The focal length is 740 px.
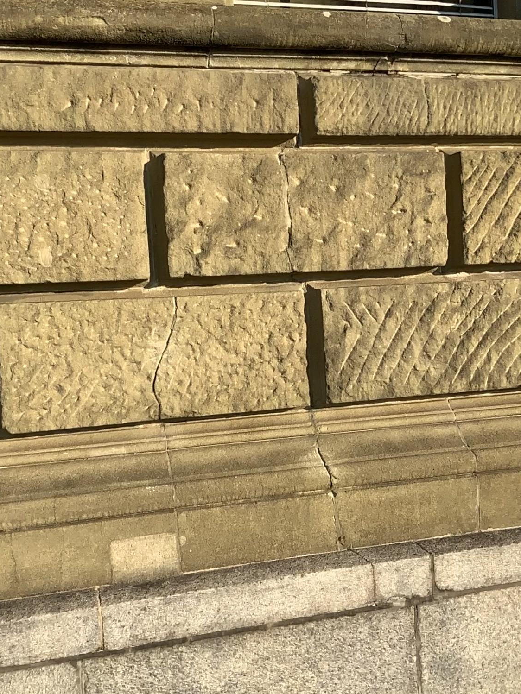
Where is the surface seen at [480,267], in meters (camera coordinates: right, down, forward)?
(0.87, -0.32, 2.94)

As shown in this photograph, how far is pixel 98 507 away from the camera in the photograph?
249 centimetres

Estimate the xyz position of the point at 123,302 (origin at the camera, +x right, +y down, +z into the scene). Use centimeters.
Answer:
(-48, -16, 257)

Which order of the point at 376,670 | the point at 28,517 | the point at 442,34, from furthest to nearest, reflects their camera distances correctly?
the point at 442,34 > the point at 376,670 > the point at 28,517

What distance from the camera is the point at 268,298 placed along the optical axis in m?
2.72

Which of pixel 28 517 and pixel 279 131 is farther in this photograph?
pixel 279 131

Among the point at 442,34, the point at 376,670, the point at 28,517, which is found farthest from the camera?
the point at 442,34

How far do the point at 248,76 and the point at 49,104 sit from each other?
27.7 inches

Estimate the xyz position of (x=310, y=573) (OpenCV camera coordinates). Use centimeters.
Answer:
(17, 78, 253)

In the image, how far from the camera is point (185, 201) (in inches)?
103

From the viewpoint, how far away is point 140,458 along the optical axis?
8.56 ft

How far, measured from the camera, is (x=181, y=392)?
2.65 m

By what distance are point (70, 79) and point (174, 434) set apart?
4.19ft

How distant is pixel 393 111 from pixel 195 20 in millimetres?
810

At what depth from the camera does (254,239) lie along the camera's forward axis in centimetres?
269

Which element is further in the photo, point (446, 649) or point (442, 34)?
point (442, 34)

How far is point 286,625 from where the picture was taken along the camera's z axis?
2517 mm

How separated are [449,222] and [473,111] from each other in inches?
17.9

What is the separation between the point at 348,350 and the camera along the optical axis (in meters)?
2.84

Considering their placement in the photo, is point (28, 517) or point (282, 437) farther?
point (282, 437)

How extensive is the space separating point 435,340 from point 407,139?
79cm

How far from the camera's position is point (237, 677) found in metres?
2.47

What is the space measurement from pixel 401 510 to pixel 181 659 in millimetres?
952
